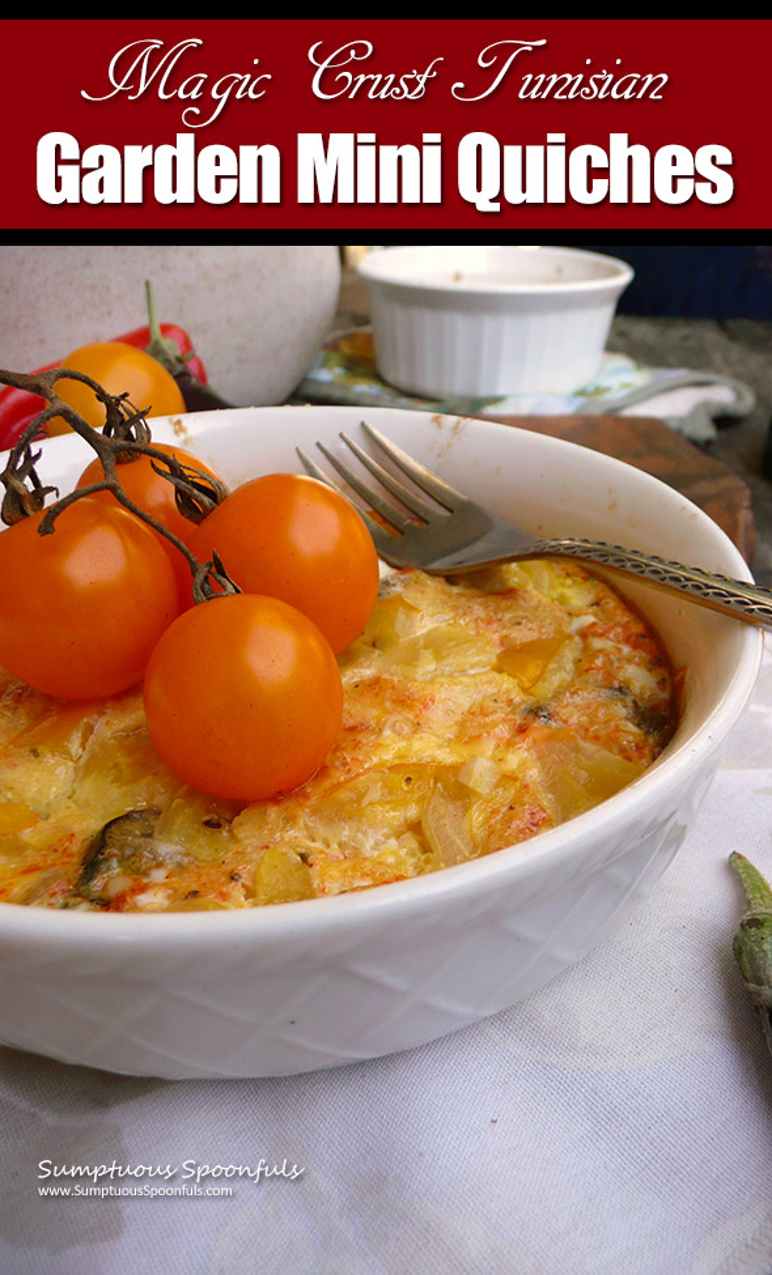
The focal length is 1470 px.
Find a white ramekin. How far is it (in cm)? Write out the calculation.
Pixel: (490, 318)
Edges: (372, 321), (613, 315)
Size in the image = √((613 − 372)² + (321 − 315)²) = 241 px
True size ≈ 7.8 cm
Depth = focal length × true size / size in the image = 1470 × 7.8 / 241 = 47.6 cm
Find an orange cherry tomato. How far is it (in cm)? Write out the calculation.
Pixel: (244, 696)
Edges: (230, 594), (254, 800)
Size in the image = √((254 − 230)² + (800 − 594)²) = 207 px
True size ≈ 3.3 cm
Depth = focal length × true size / size in the image = 1470 × 3.3 / 207 = 23.4 cm
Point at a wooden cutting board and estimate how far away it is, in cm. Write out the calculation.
Pixel: (661, 463)
Edges: (486, 416), (750, 508)
Size in the image = √((750 − 486)² + (508 − 416)²) = 280 px
True size ≈ 7.3 cm
Depth = focal length × true size / size in the image = 1470 × 7.3 / 280 = 38.3 cm
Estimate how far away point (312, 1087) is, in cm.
23.0
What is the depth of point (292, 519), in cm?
25.4
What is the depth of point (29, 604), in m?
0.244
